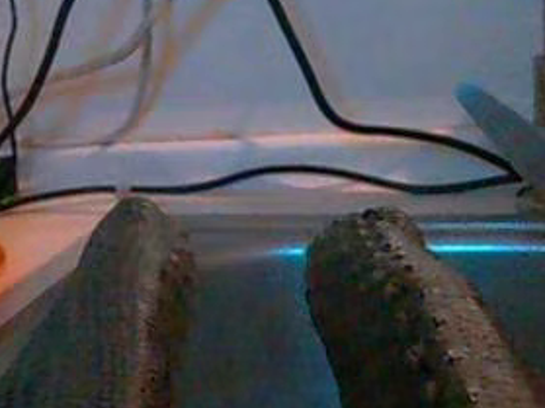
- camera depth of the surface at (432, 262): 9 cm
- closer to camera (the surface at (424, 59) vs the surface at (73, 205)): the surface at (424, 59)
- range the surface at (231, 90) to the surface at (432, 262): 45 cm
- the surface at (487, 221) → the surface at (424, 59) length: 11 cm
